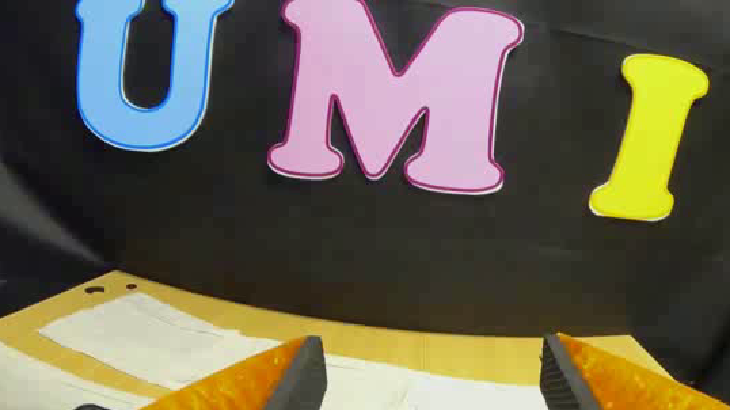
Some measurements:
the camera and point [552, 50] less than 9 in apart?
No
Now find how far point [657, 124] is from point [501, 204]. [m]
About 0.30 m apart.
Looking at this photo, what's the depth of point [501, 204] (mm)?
I'd say 627 mm.
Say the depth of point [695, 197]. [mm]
607 mm, roughly.
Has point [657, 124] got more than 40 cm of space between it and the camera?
Yes
